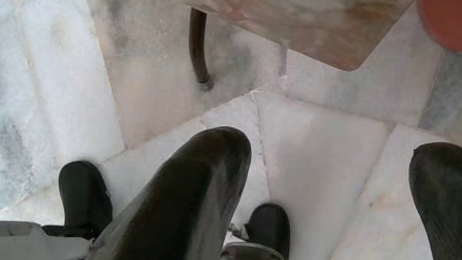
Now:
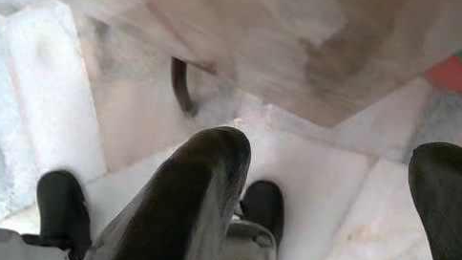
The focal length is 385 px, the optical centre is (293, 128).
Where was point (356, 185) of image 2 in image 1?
[375, 152]
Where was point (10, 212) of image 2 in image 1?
[28, 194]
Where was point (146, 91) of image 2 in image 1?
[161, 67]
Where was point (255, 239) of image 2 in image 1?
moved
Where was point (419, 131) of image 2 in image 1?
[434, 94]
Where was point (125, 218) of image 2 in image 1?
on the gripper
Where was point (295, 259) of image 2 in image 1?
[317, 229]
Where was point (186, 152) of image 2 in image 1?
on the gripper
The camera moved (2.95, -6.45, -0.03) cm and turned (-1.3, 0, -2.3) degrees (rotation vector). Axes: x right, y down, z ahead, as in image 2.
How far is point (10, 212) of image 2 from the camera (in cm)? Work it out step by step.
Match in image 1: (28, 194)
Lens distortion: small
Corrected for the turn = (28, 194) rotated by (1.3, 0, 2.3) degrees = (27, 174)
Parallax in y = 174 - 212 = -38 px
Pixels from centre = 174 - 128 = 46 px
Depth = (focal length * move down - pixels from centre * move ahead) / parallax = (385 * (-6.45) - 46 * (-0.03)) / (-38) = (-2483.25 - (-1.38)) / (-38) = -2481.87 / (-38) = 65.3 cm
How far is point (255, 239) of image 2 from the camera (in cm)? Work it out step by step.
Match in image 1: it moved, so can't triangulate
Depth ~ 35.6 cm
